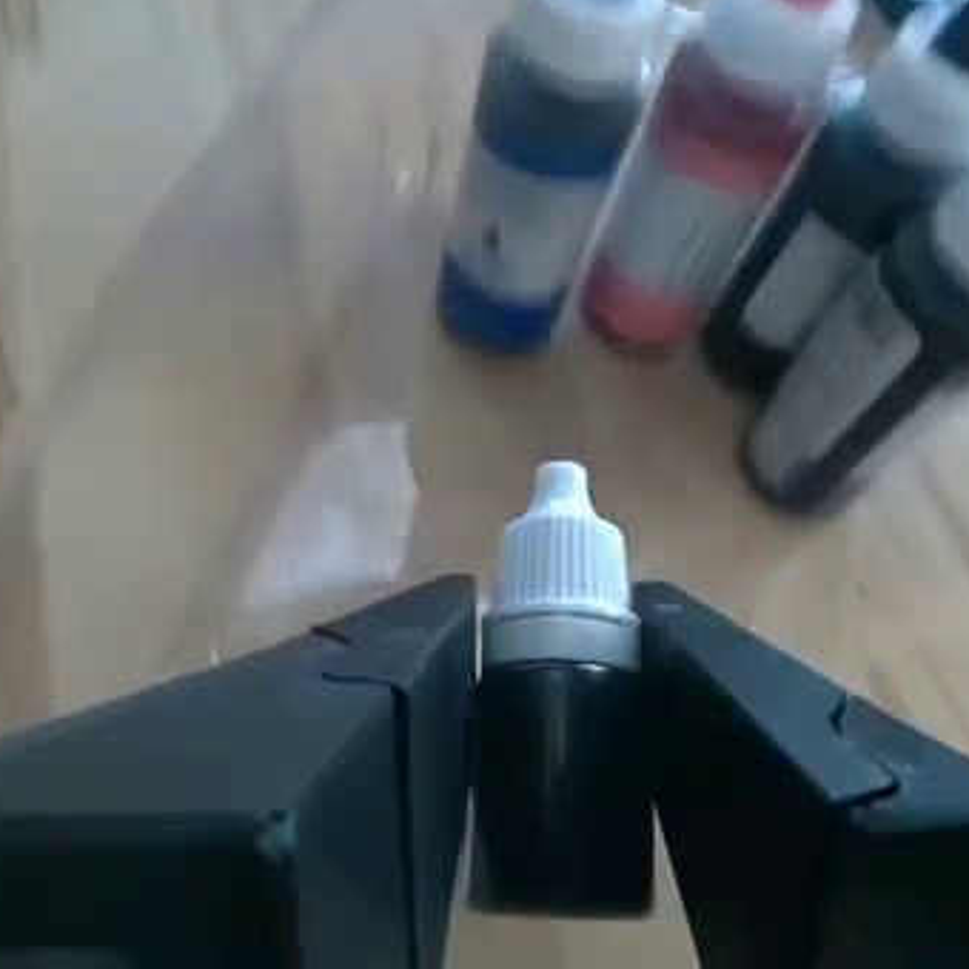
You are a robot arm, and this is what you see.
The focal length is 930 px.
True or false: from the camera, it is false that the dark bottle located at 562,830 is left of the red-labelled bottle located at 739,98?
false
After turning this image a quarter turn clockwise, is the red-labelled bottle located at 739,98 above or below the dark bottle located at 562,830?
below
